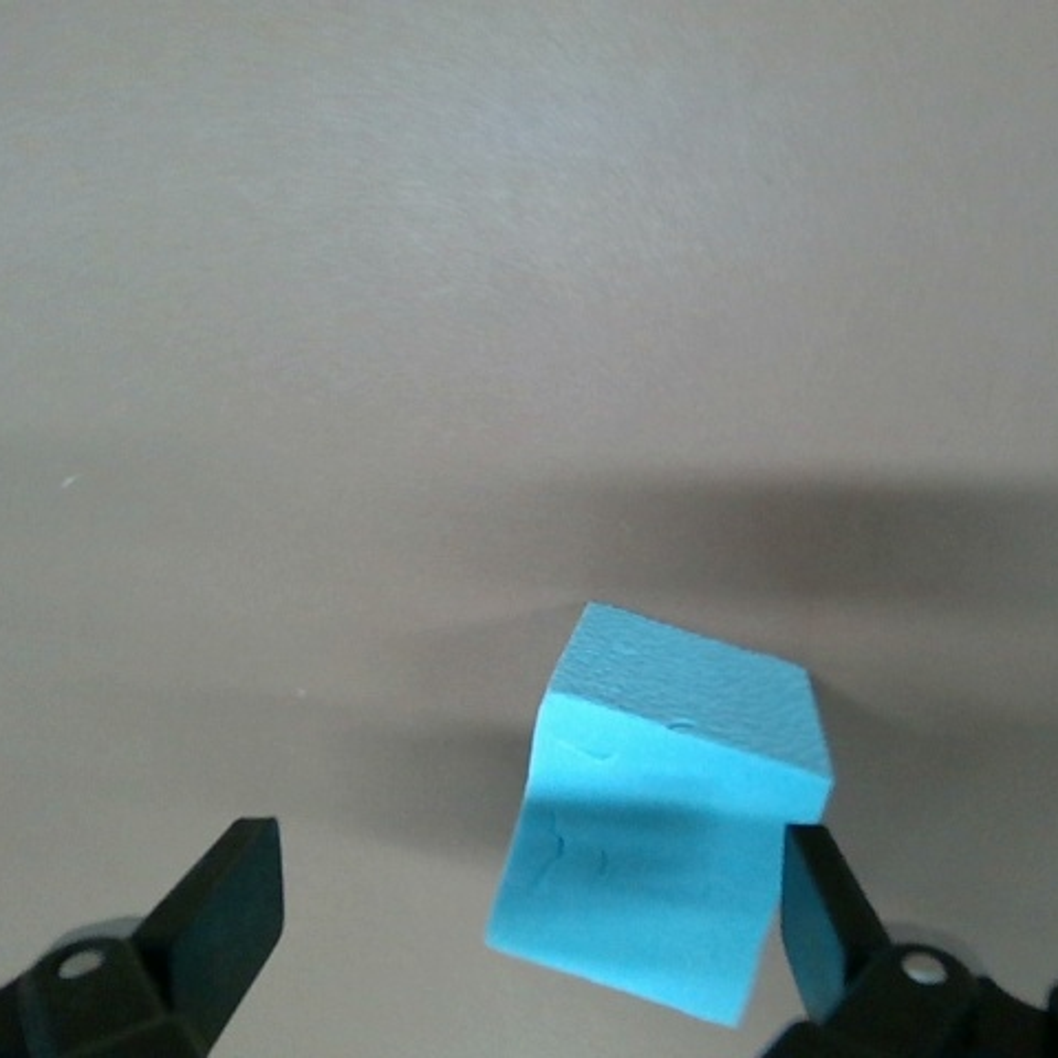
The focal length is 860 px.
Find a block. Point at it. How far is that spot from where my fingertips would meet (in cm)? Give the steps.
Where the fingertips would meet: pixel (540, 843), depth ~ 16.4 cm
Block: pixel (682, 754), depth ~ 17.3 cm
Forward = object depth - fingertip depth = 17.3 - 16.4 = 0.9 cm
Right of the fingertips ~ 2.8 cm
Down from the fingertips ~ -1.5 cm
Straight-line distance = sqrt(forward**2 + right**2 + down**2) = sqrt(0.9**2 + 2.8**2 + (-1.5)**2) = 3.3 cm
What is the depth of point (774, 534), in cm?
21.9
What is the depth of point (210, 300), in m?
0.226
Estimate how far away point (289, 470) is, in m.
0.233
